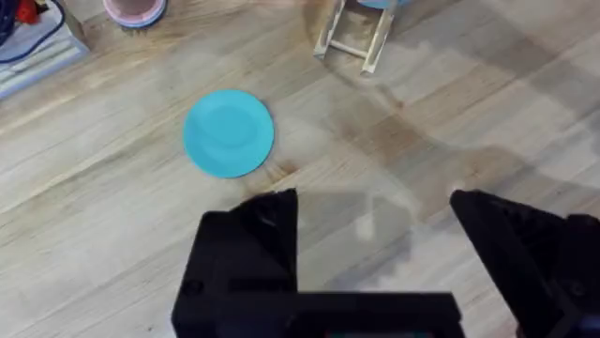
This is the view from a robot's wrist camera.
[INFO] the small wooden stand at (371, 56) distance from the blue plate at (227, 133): 0.219 m.
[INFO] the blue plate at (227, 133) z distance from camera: 0.437 m.
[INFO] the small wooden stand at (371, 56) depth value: 0.461 m.
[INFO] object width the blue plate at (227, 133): 0.112 m.
